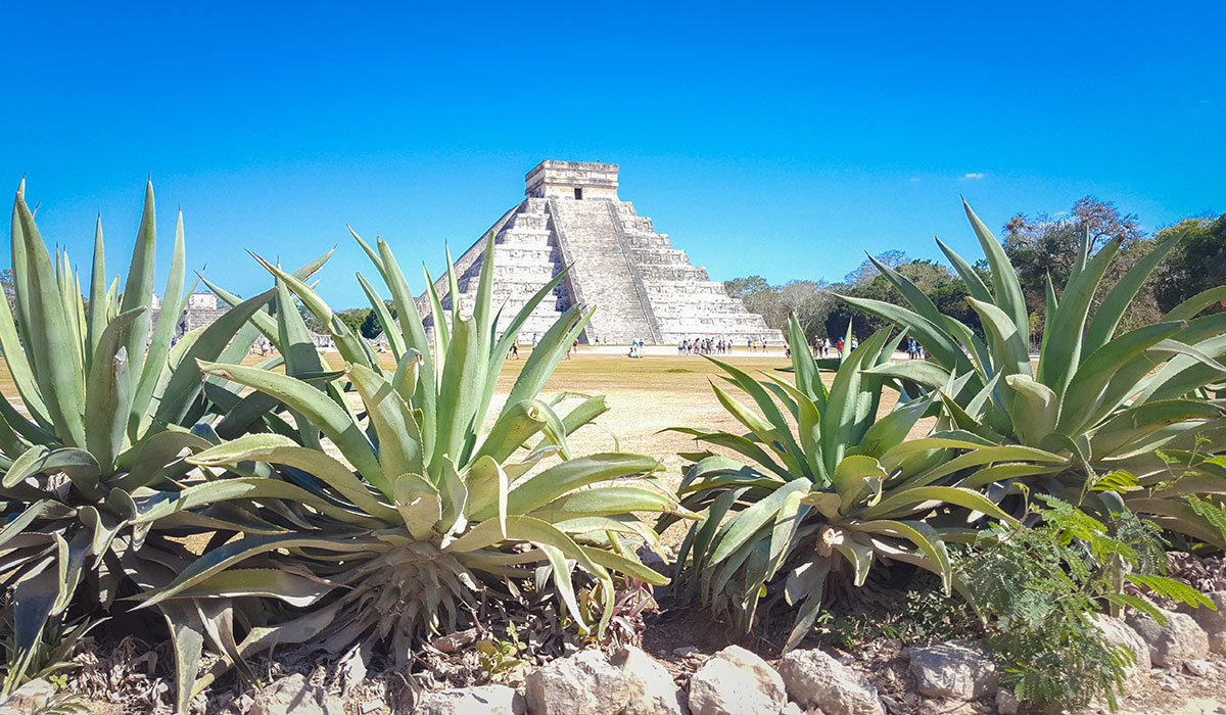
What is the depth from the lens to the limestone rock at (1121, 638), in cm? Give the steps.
Edges: (1099, 614), (1150, 670)
True size across the line of sight ≈ 22.0 cm
Size in pixels = √((1150 − 1099)² + (670 − 614)²) = 76 px
Focal length ≈ 860 px
Distance = focal length × true size ÷ size in pixels = 860 × 22.0 ÷ 76 = 248.9 cm
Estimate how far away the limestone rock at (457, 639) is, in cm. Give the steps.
Edges: (432, 647), (478, 632)
True size across the line of sight ≈ 13.3 cm
Size in pixels = √((478 − 432)² + (647 − 632)²) = 48 px
Distance = focal length × true size ÷ size in pixels = 860 × 13.3 ÷ 48 = 238.3 cm
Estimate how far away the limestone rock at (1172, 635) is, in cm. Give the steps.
Edges: (1126, 618), (1207, 655)
True size across the line of sight ≈ 27.2 cm
Size in pixels = √((1207 − 1126)² + (655 − 618)²) = 89 px
Distance = focal length × true size ÷ size in pixels = 860 × 27.2 ÷ 89 = 262.8 cm
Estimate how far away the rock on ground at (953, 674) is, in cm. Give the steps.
Edges: (908, 666), (997, 675)
True size across the line of sight ≈ 24.3 cm
Size in pixels = √((997 − 908)² + (675 − 666)²) = 89 px
Distance = focal length × true size ÷ size in pixels = 860 × 24.3 ÷ 89 = 234.8 cm
